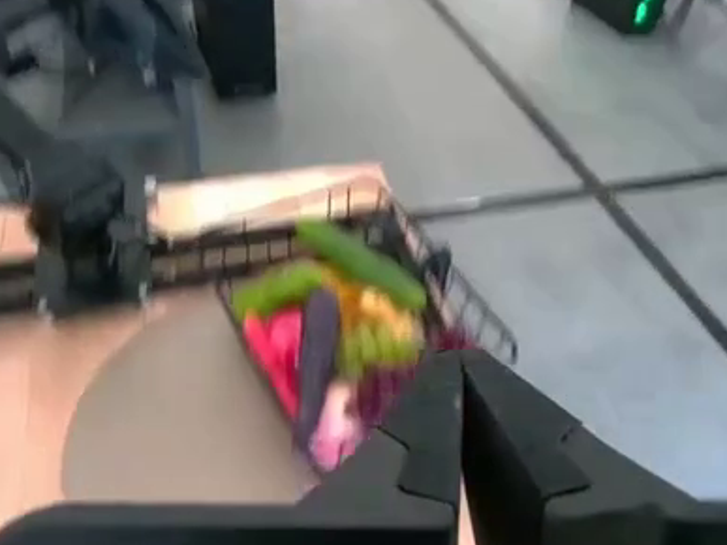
Determine whether point (248, 94) or point (8, 418) is closer to the camera.
=> point (8, 418)
Given point (380, 213) and point (682, 483), return the one farther from the camera.
=> point (682, 483)
Less than 1.5 m between the lens and point (393, 34)?
=> No
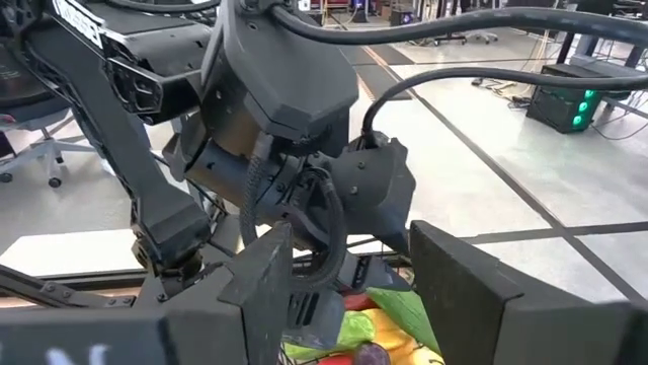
Determine whether point (541, 127) or point (429, 97) is closer to the camera.
=> point (541, 127)
Given point (596, 299) and point (441, 201), return the one farther from the camera.
=> point (441, 201)
Less than 0.71 m between the lens and point (581, 283)?
=> No
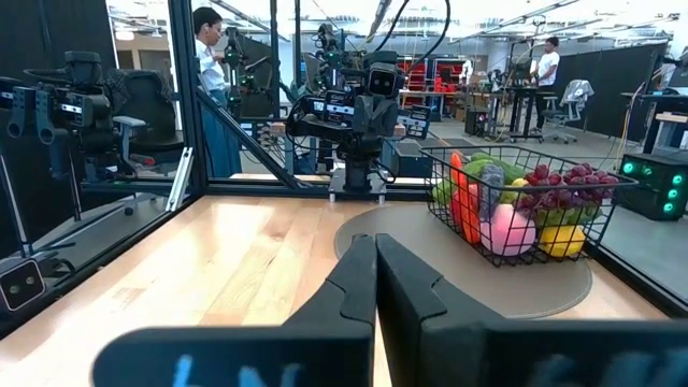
Determine whether point (524, 71) or point (186, 258) is closer to the camera.
=> point (186, 258)
Given point (79, 291) and point (636, 169), return the one farther from the camera.
=> point (636, 169)
Less than 4 m between the lens and point (33, 213)?
=> Yes
